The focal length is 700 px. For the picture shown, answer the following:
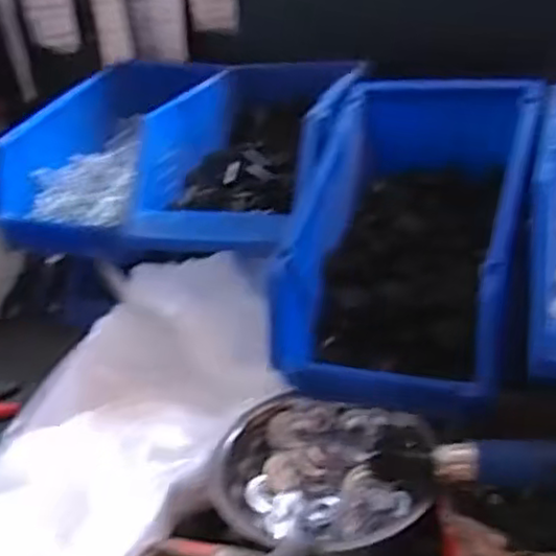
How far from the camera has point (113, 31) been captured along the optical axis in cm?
104.5

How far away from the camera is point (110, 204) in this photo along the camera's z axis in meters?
0.86

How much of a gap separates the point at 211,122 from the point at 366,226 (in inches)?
9.75

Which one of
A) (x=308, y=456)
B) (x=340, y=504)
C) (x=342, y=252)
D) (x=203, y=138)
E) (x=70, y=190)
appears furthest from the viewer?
(x=70, y=190)

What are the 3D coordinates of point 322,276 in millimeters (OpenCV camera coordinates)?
(44, -1, 681)

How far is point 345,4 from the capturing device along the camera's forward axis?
1.01 meters

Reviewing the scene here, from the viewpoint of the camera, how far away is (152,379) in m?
0.75

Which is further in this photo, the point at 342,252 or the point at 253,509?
the point at 342,252

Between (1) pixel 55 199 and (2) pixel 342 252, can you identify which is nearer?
(2) pixel 342 252

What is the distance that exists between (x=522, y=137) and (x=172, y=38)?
0.59 meters

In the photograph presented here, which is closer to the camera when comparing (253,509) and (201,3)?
(253,509)

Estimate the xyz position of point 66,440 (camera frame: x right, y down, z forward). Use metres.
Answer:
(-0.213, 0.165, 0.718)

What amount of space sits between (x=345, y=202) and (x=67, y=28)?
605mm

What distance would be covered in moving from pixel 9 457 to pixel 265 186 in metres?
0.39

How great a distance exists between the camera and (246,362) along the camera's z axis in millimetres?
738

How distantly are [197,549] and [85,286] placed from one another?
0.48 metres

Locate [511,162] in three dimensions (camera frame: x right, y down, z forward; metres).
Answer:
(0.209, -0.103, 0.619)

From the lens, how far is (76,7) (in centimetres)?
106.1

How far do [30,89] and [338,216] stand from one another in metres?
0.69

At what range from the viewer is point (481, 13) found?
998 mm

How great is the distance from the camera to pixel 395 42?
104.9cm

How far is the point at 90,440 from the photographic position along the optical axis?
711mm

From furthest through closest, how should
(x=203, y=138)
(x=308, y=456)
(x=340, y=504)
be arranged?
(x=203, y=138) → (x=308, y=456) → (x=340, y=504)
